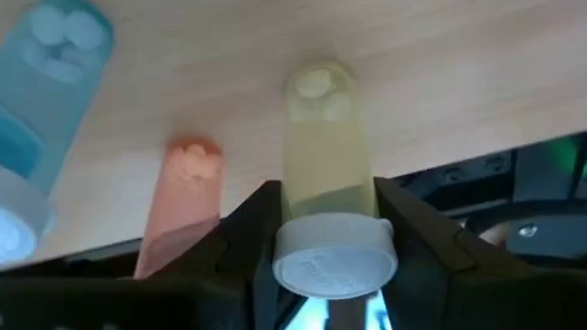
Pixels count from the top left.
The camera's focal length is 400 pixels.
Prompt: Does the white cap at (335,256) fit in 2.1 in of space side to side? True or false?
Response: True

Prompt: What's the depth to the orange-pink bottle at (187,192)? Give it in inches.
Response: 5.5 in or so.

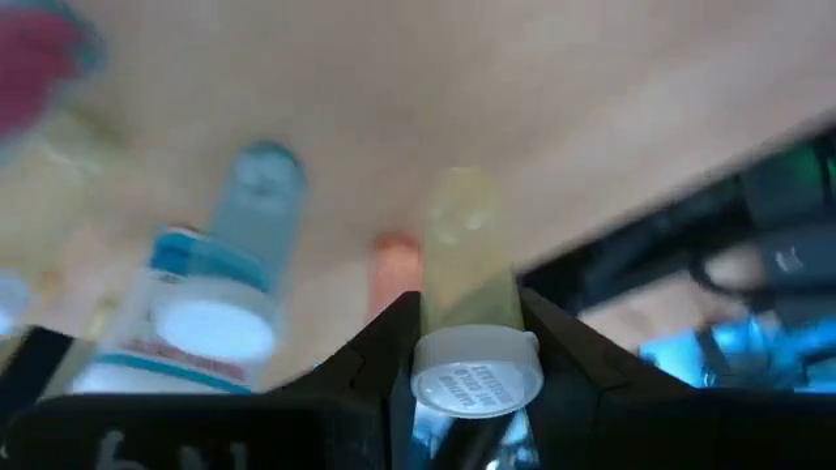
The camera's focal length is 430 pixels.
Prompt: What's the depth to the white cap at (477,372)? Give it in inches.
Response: 3.2 in or so.

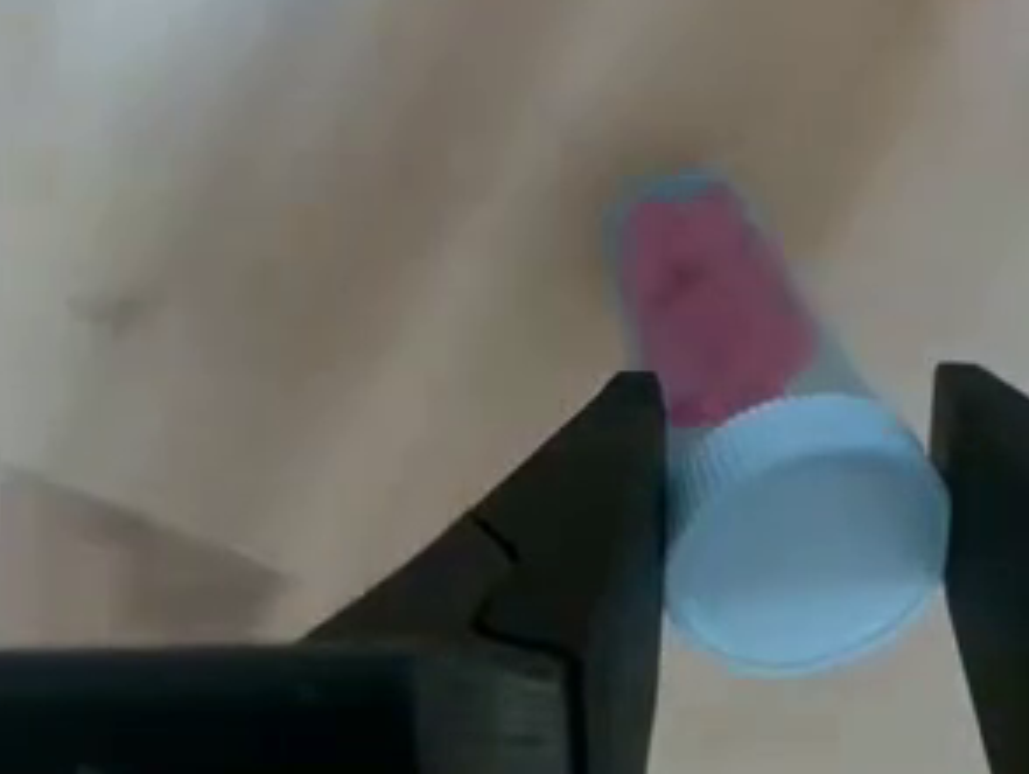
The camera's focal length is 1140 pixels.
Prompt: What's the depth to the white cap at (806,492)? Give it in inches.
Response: 3.6 in or so.

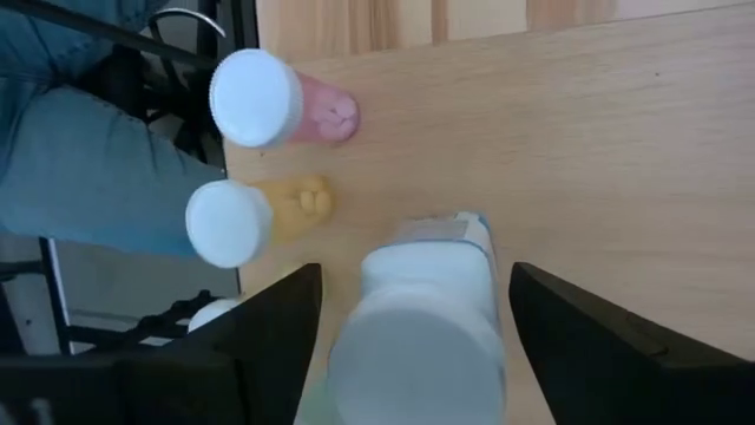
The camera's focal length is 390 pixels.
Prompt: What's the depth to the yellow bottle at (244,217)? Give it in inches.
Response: 4.4 in or so.

